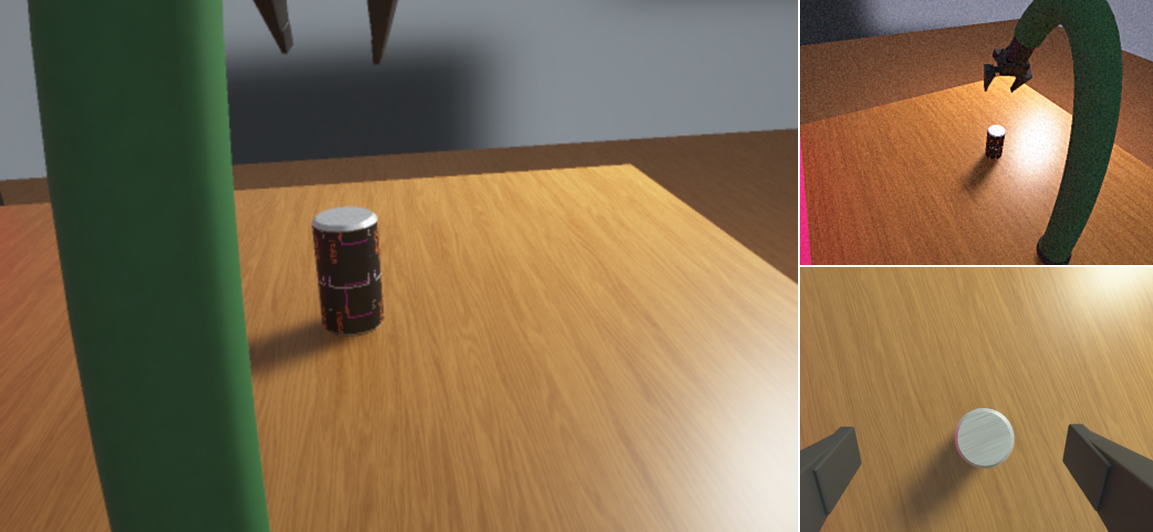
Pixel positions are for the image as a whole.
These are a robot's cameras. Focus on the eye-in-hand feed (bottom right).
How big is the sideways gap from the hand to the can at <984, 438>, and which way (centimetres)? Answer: right by 2.6 centimeters
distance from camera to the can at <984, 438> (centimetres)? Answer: 24.4 centimeters
